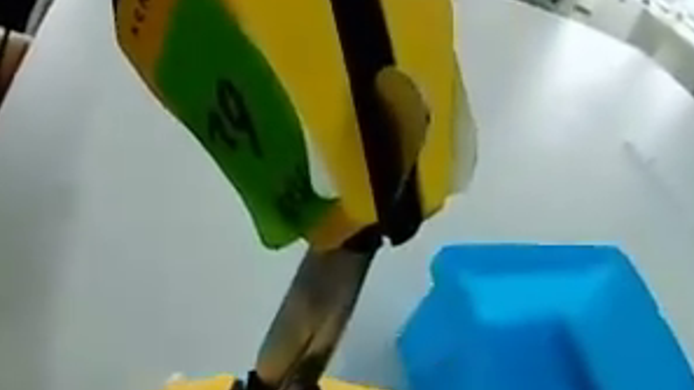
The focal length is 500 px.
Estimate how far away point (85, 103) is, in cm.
26.8
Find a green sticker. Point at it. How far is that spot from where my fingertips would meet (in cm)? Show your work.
Where the fingertips would meet: at (293, 386), depth ≈ 12.5 cm
Green sticker: at (216, 82), depth ≈ 5.8 cm
Forward = object depth - fingertip depth = 5.8 - 12.5 = -6.7 cm
Right of the fingertips ≈ -1.1 cm
Down from the fingertips ≈ -7.1 cm
Distance = √(forward² + right² + down²) = √((-6.7)² + (-1.1)² + (-7.1)²) = 9.8 cm
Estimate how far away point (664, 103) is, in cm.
63.6
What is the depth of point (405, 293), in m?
0.217
